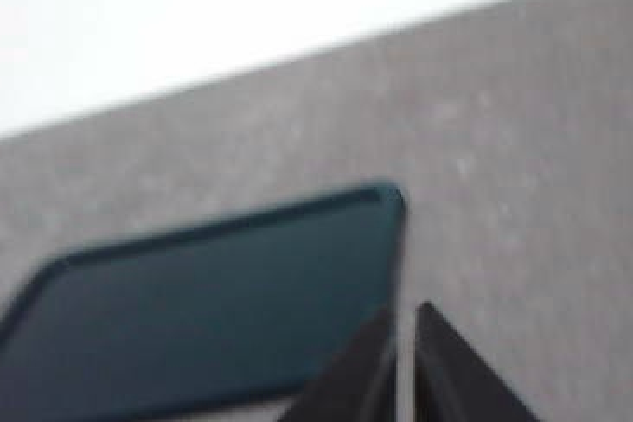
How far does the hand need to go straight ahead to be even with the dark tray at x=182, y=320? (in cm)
Something like 27.2 centimetres.
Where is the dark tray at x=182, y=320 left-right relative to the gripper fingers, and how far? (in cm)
Just about 12.4 centimetres left.
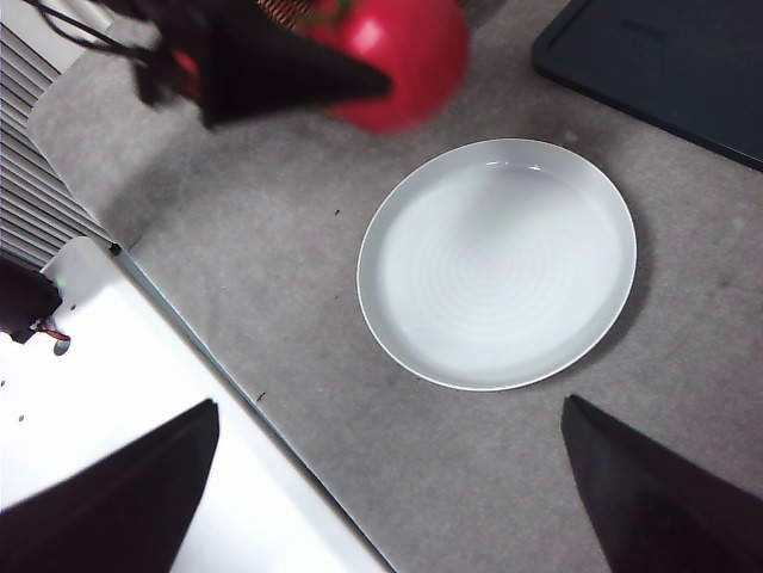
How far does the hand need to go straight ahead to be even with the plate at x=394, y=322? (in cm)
Something like 23.9 centimetres.
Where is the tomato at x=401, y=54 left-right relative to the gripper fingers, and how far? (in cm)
Just about 0.4 centimetres right.
